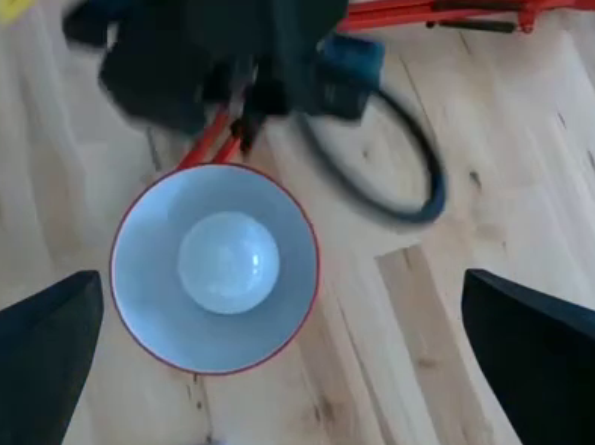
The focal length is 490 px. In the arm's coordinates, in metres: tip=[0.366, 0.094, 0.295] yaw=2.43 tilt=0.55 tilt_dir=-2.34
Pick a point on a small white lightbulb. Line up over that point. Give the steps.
Small white lightbulb: pixel (228, 261)
Spot straight below the gripper: (244, 296)
Error right in the picture ≈ -0.009 m
Error up in the picture ≈ 0.020 m
Picture right, in the arm's axes = (cos(yaw), sin(yaw)) = (cos(2.43), sin(2.43)) = (-0.757, 0.653)
Picture up, in the arm's axes = (-sin(yaw), cos(yaw)) = (-0.653, -0.757)
Move = error right × picture right + error up × picture up = -0.009 × (-0.757, 0.653) + 0.020 × (-0.653, -0.757) = (-0.006, -0.021) m
New position = tip + move = (0.366, 0.094) + (-0.006, -0.021) = (0.360, 0.073) m
Distance to move = √((-0.006)² + (-0.021)²) = 0.022 m
Lined up already (within 0.02 m)? 0.022 ≥ 0.02, so no
